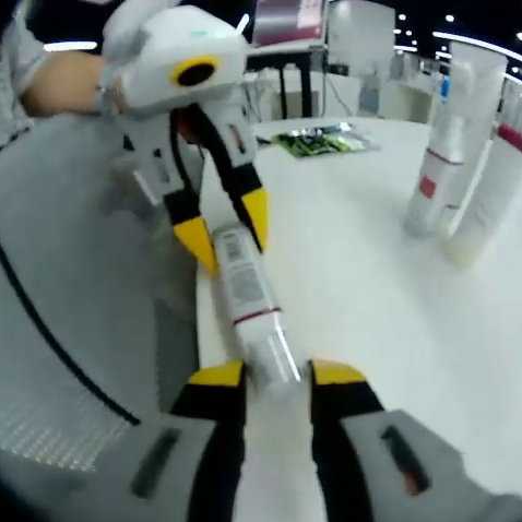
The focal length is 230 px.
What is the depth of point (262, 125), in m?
0.43
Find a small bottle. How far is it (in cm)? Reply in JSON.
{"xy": [445, 155], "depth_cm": 12.1}
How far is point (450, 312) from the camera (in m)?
0.13
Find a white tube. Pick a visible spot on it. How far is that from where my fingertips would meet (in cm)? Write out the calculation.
Where the fingertips would meet: at (298, 353), depth ≈ 12.8 cm
White tube: at (254, 311), depth ≈ 11.5 cm
Ahead = object depth − fingertip depth = 11.5 − 12.8 = -1.3 cm
Right of the fingertips ≈ -2.4 cm
Down from the fingertips ≈ -2.9 cm
Total distance = √(ahead² + right² + down²) = √((-1.3)² + (-2.4)² + (-2.9)²) = 4.0 cm
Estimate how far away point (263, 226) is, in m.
0.17
